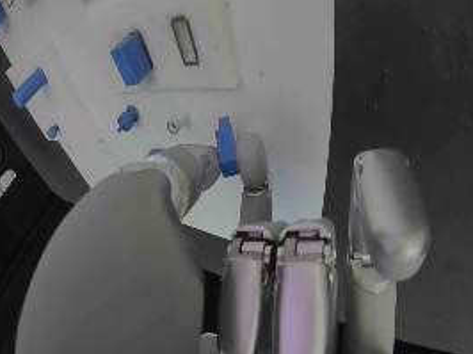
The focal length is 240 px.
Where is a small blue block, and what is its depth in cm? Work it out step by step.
Position in the image: (132, 59)
Opposite edges: (124, 41), (142, 80)
Size in pixels = √((142 − 124)² + (80 − 41)²) = 43 px
True size ≈ 2.2 cm
Distance from the camera = focal length × true size / size in pixels = 240 × 2.2 / 43 = 12.3 cm
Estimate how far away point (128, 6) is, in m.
0.120
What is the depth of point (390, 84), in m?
0.098
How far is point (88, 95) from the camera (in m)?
0.205
